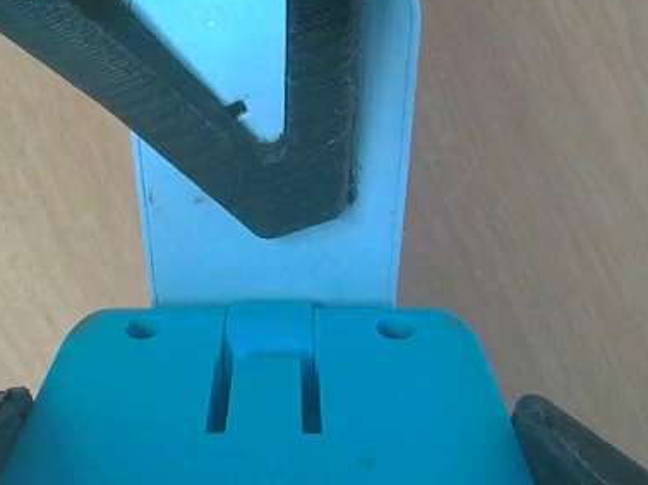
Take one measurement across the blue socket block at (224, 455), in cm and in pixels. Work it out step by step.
Real span ~ 6.3 cm
Endpoints: (12, 455), (520, 455)
Apparent span = 520 - 12 = 508 px
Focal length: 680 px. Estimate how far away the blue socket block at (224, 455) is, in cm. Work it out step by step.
Distance = focal length * real span / apparent span = 680 * 6.3 / 508 = 8.4 cm
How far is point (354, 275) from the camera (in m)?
0.112
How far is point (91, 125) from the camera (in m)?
0.259
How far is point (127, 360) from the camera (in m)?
0.098
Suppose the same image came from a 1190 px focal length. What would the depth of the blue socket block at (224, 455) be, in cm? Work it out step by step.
Distance = focal length * real span / apparent span = 1190 * 6.3 / 508 = 14.8 cm
